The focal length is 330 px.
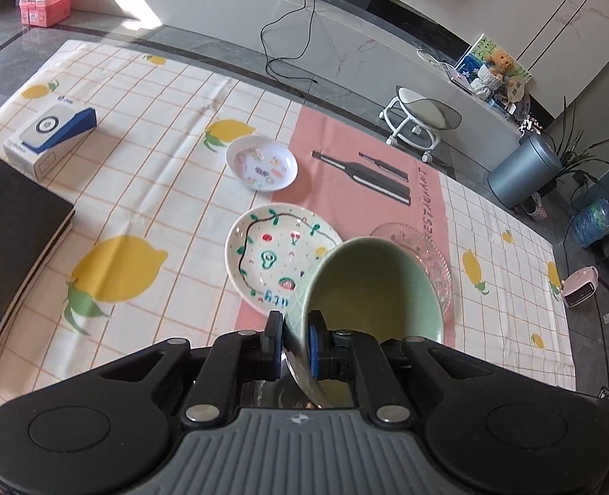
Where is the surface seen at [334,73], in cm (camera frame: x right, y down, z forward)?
(14.3, -79.7, 133.7)

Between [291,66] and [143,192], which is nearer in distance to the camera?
[143,192]

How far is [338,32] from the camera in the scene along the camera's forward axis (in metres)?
1.168

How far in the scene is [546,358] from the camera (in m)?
0.467

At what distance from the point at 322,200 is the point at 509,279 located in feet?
1.288

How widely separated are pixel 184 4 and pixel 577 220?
290.1cm

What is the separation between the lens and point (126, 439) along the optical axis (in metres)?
0.047

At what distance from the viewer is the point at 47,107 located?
0.969ft

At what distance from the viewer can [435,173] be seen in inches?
22.89

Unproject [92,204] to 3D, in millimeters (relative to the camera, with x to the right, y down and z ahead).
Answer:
(-233, -46, 300)

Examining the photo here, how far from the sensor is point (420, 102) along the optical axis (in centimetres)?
109.9

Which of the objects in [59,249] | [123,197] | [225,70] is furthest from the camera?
[225,70]

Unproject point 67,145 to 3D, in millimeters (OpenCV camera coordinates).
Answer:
(-289, -124, 305)

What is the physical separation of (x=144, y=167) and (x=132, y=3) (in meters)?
1.445

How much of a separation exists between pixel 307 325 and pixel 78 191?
32.2 cm

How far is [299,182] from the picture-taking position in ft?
1.401

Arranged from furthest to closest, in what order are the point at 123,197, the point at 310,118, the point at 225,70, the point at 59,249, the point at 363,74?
the point at 363,74
the point at 225,70
the point at 310,118
the point at 123,197
the point at 59,249

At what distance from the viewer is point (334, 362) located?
102 mm

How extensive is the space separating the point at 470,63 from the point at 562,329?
1.408 metres

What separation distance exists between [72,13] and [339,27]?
1.409 m

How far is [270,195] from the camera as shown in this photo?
15.74 inches

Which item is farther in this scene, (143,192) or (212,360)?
(143,192)

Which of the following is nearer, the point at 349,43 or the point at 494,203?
the point at 349,43
